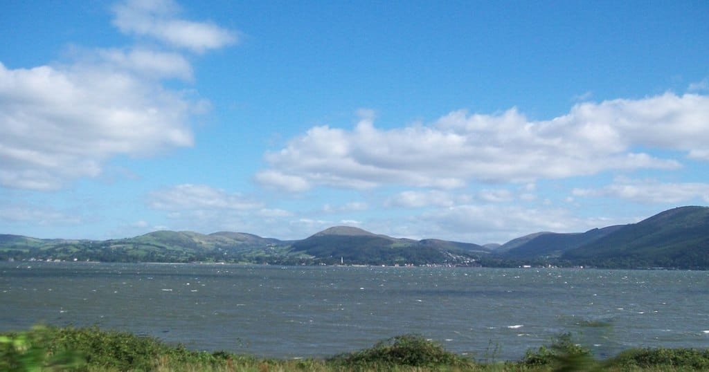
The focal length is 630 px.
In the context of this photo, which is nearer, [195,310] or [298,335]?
[298,335]

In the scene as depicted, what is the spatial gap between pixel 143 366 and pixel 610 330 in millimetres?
15493

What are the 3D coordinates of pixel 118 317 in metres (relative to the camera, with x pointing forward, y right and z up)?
(61.28, -22.93, -12.79)

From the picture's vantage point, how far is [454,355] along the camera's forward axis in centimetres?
2628

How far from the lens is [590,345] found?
4.61 metres

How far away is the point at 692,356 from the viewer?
92.7ft

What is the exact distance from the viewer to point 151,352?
23109 mm

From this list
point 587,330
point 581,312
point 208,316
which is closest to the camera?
point 587,330

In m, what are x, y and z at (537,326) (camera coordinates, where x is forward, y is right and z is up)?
(57.78, 16.74, -12.82)

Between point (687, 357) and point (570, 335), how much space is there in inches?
1008

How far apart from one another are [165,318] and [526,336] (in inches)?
1327

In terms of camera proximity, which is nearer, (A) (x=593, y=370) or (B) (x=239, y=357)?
(A) (x=593, y=370)

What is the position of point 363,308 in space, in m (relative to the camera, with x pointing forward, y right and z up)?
(76.31, 1.13, -14.76)

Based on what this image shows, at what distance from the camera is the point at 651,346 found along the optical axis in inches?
1730

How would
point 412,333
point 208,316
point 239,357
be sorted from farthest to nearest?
point 208,316
point 412,333
point 239,357

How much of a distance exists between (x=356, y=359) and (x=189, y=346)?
68.0ft

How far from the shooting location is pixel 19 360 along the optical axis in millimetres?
4555

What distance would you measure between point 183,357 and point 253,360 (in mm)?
2568

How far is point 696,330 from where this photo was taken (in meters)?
57.1

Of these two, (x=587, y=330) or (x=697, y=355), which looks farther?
(x=697, y=355)

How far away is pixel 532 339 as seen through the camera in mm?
47344

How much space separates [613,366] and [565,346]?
1.52 feet

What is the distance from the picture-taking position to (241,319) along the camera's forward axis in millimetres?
60500
